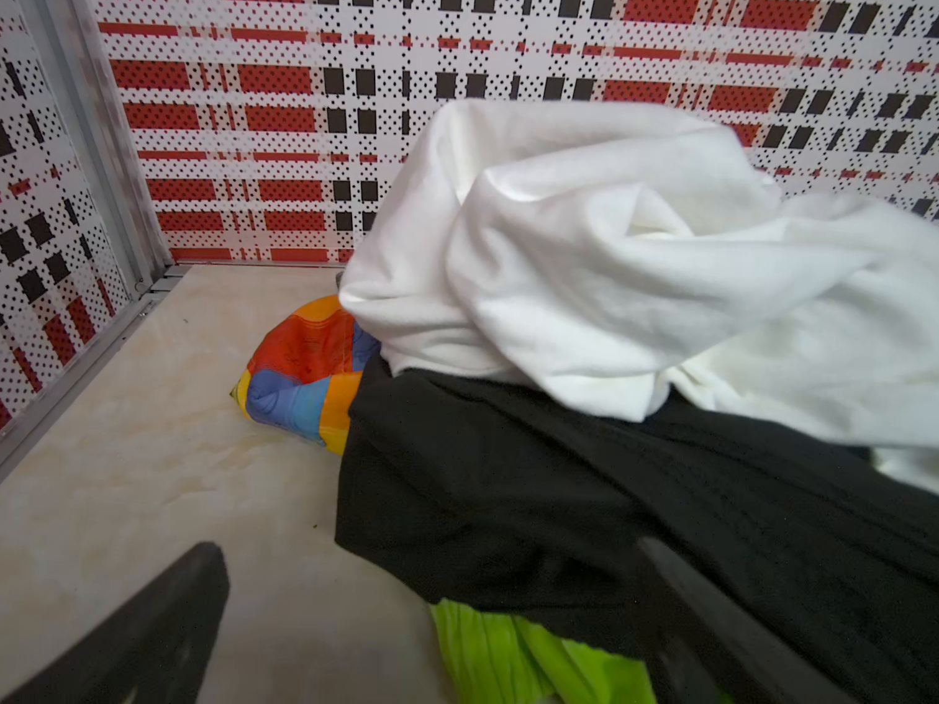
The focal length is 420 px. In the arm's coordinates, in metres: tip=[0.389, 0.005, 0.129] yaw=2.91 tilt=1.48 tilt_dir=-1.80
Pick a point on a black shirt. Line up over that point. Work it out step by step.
Black shirt: pixel (594, 507)
Going straight down, the gripper lands: below the picture
Offset right in the picture ≈ 0.054 m
Offset up in the picture ≈ 0.029 m
Picture right, in the arm's axes = (cos(yaw), sin(yaw)) = (cos(2.91), sin(2.91)) = (-0.973, 0.230)
Picture up, in the arm's axes = (-sin(yaw), cos(yaw)) = (-0.230, -0.973)
Move = offset right × picture right + offset up × picture up = 0.054 × (-0.973, 0.230) + 0.029 × (-0.230, -0.973) = (-0.059, -0.016) m
Goal = tip + move = (0.389, 0.005) + (-0.059, -0.016) = (0.330, -0.011) m
Length of the move = √((-0.059)² + (-0.016)²) = 0.061 m
Lined up before moving (within 0.02 m)? 0.061 ≥ 0.02, so no
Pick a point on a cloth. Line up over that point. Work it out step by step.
Cloth: pixel (518, 656)
Going straight down, the gripper lands: below the picture
Offset right in the picture ≈ 0.039 m
Offset up in the picture ≈ 0.022 m
Picture right, in the arm's axes = (cos(yaw), sin(yaw)) = (cos(2.91), sin(2.91)) = (-0.973, 0.230)
Picture up, in the arm's axes = (-sin(yaw), cos(yaw)) = (-0.230, -0.973)
Move = offset right × picture right + offset up × picture up = 0.039 × (-0.973, 0.230) + 0.022 × (-0.230, -0.973) = (-0.043, -0.012) m
Goal = tip + move = (0.389, 0.005) + (-0.043, -0.012) = (0.346, -0.007) m
Length of the move = √((-0.043)² + (-0.012)²) = 0.045 m
Lined up before moving (within 0.02 m)? 0.045 ≥ 0.02, so no
